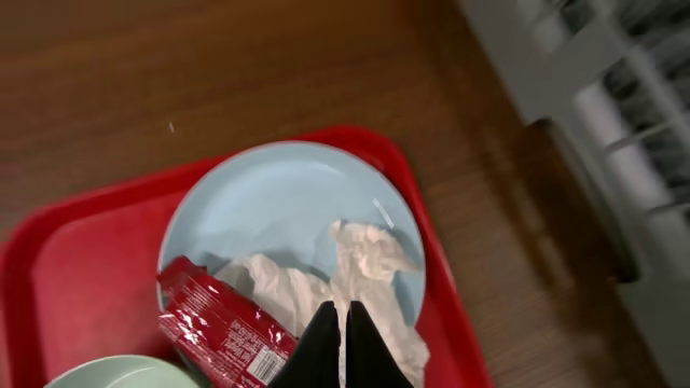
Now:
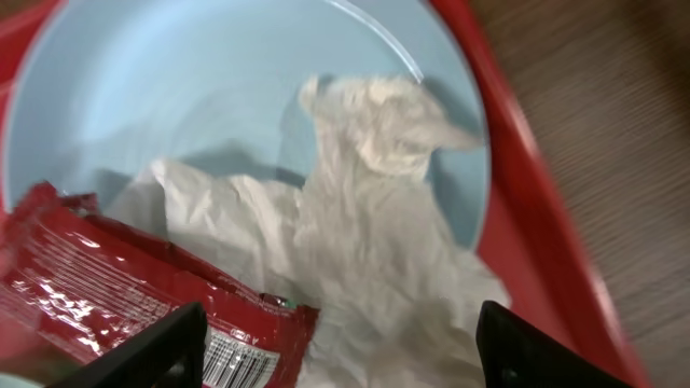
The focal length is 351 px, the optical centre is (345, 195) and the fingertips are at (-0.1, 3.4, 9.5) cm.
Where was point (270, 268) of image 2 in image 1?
[300, 323]
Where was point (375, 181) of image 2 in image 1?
[365, 281]
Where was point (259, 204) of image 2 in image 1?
[301, 286]
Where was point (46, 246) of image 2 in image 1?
[194, 291]
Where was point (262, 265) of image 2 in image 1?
[296, 321]
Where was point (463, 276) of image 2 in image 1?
[405, 336]
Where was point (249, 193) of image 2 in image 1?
[296, 279]
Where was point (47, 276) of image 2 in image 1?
[193, 308]
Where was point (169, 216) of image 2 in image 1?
[256, 286]
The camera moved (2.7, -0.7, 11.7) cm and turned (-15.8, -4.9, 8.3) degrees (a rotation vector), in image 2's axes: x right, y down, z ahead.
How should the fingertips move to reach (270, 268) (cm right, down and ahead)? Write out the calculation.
Same point in image 1: (300, 323)
Lens distortion: small
Without the rotation = (300, 323) rotated by (15.8, 4.9, -8.3) degrees = (343, 223)
Shift in x = 343 - 270 = 73 px
Pixels from centre = 343 - 345 = -2 px
Depth = (focal length * move right - pixels from centre * move ahead) / shift = (351 * 2.7 - (-2) * 11.7) / 73 = (947.7 - (-23.4)) / 73 = 971.1 / 73 = 13.3 cm
Right of the camera = (x - centre x) * depth / focal length = (270 - 345) * 13.3 / 351 = -2.8 cm
Down from the camera = (y - centre y) * depth / focal length = (268 - 195) * 13.3 / 351 = 2.8 cm
Offset = (right, down, depth) - fingertips = (-2.8, 2.8, 13.3) - (-0.1, 3.4, 9.5) = (-2.7, -0.6, 3.8) cm
Between the fingers? no
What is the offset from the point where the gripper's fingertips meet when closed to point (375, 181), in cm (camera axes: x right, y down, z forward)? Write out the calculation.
Same point in image 1: (365, 281)
Lens distortion: small
Without the rotation = (365, 281) rotated by (15.8, 4.9, -8.3) degrees = (400, 177)
Shift in x = 400 - 375 = 25 px
Pixels from centre = 400 - 345 = 55 px
Depth = (focal length * move right - pixels from centre * move ahead) / shift = (351 * 2.7 - 55 * 11.7) / 25 = (947.7 - 643.5) / 25 = 304.2 / 25 = 12.2 cm
Right of the camera = (x - centre x) * depth / focal length = (375 - 345) * 12.2 / 351 = 1.0 cm
Down from the camera = (y - centre y) * depth / focal length = (181 - 195) * 12.2 / 351 = -0.5 cm
Offset = (right, down, depth) - fingertips = (1.0, -0.5, 12.2) - (-0.1, 3.4, 9.5) = (1.1, -3.9, 2.7) cm
Between the fingers? no
